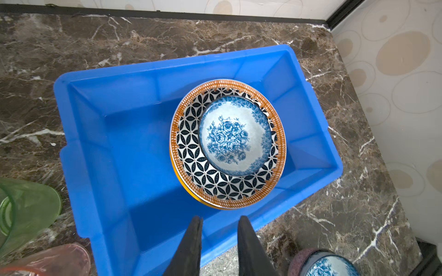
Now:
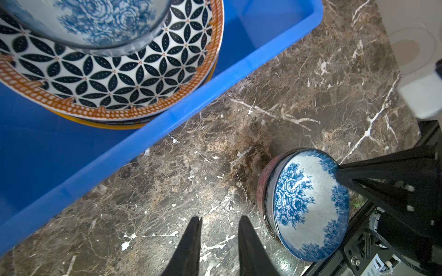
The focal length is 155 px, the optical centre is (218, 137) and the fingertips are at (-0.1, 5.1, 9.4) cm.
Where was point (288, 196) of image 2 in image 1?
out of view
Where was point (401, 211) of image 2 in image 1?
out of view
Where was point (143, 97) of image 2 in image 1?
[233, 191]
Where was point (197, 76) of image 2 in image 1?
[267, 187]
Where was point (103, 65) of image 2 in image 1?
[213, 166]
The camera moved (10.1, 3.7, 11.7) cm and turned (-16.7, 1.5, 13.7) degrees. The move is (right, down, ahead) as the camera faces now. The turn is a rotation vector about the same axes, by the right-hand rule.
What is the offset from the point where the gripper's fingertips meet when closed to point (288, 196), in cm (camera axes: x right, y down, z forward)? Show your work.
In image 1: out of view, so can't triangulate
Depth: about 21.7 cm
Right of the camera: about 9.8 cm
Down from the camera: about 7.7 cm
From the fingertips = (right, down, depth) - fingertips = (9.8, 7.7, 21.7) - (-0.1, 5.1, 9.4) = (9.9, 2.6, 12.3) cm
Between the fingers? no
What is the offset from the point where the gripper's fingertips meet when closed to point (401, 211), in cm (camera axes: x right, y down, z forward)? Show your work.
In image 1: out of view, so can't triangulate
Depth: about 15.2 cm
Right of the camera: about 18.0 cm
Down from the camera: about 6.8 cm
From the fingertips = (right, down, depth) - fingertips = (18.0, 6.8, 15.2) - (-0.1, 5.1, 9.4) = (18.1, 1.7, 5.8) cm
Between the fingers? no
